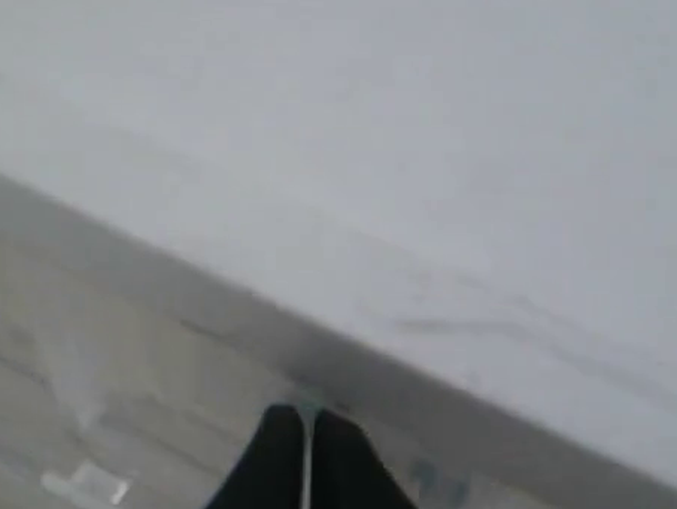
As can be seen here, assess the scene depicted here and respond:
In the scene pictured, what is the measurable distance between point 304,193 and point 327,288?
1.9 centimetres

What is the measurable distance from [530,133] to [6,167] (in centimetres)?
8.4

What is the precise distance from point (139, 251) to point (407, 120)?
4.9cm

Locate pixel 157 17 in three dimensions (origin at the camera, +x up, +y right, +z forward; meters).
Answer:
(0.046, -0.035, 0.142)

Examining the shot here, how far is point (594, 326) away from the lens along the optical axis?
0.097 meters

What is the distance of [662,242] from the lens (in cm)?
10.5

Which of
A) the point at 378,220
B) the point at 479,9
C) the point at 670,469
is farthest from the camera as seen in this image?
the point at 479,9

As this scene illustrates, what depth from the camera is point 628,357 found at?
94mm

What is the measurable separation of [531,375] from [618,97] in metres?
0.059

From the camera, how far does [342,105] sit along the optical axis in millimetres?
125

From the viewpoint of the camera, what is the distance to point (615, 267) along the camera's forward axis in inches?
4.04

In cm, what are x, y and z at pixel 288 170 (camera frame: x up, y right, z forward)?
(1.3, -0.8, 11.5)

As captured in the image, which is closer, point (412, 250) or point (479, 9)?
point (412, 250)

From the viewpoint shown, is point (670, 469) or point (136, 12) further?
point (136, 12)

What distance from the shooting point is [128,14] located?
0.143 meters

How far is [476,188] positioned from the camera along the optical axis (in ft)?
0.368

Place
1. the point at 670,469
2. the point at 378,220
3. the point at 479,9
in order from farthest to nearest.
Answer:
the point at 479,9
the point at 378,220
the point at 670,469

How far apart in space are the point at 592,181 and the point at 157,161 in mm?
68

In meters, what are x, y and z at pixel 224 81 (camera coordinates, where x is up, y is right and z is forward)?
(0.030, -0.020, 0.130)

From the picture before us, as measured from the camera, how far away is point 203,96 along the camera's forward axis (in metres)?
0.127

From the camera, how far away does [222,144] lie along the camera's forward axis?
0.119 m
